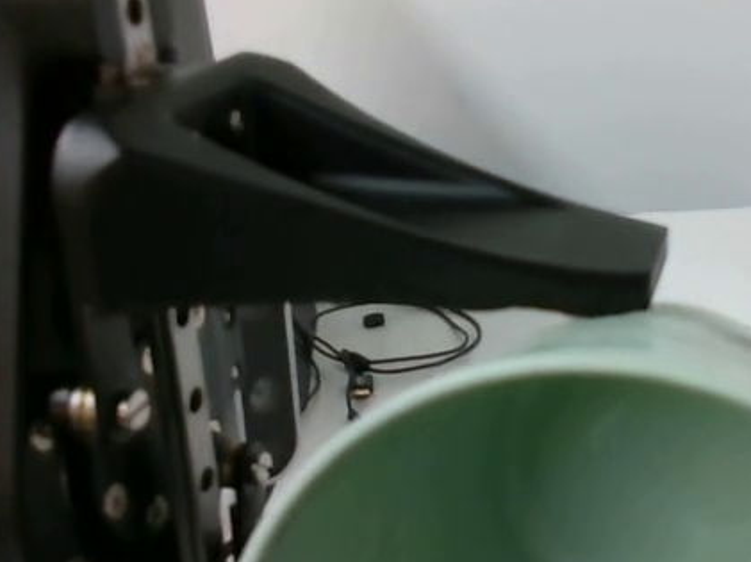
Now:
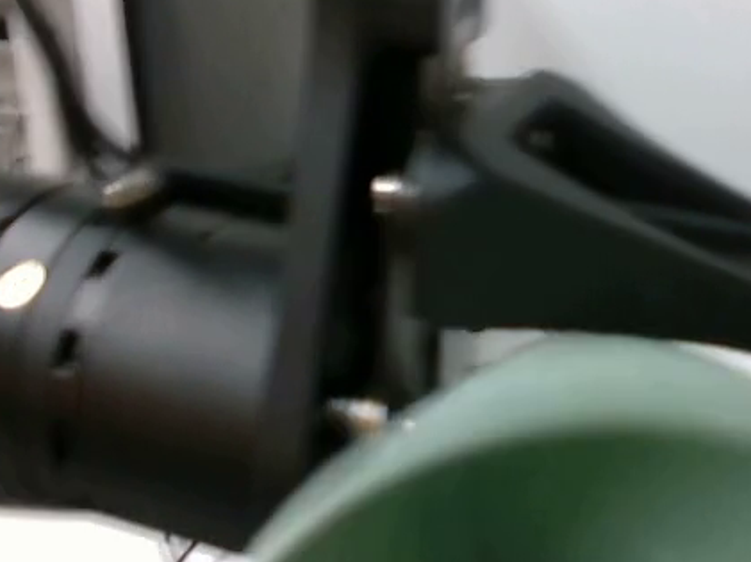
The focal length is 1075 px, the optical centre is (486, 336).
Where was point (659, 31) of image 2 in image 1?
[526, 15]
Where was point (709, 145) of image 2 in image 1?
[589, 121]
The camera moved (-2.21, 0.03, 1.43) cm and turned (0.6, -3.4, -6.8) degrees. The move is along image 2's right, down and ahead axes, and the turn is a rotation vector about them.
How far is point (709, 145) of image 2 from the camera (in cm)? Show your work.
Same point in image 1: (589, 121)
Lens distortion: small
With the camera's turn undone = (589, 121) rotated by (-0.6, 3.4, 6.8) degrees = (678, 149)
Shift in x = 678 − 709 = -31 px
Pixels from centre = 678 − 486 = 192 px
Depth = (focal length × move right − pixels from centre × move ahead) / shift = (1075 × (-2.21) − 192 × 1.43) / (-31) = (-2375.75 − 274.56) / (-31) = -2650.31 / (-31) = 85.5 cm
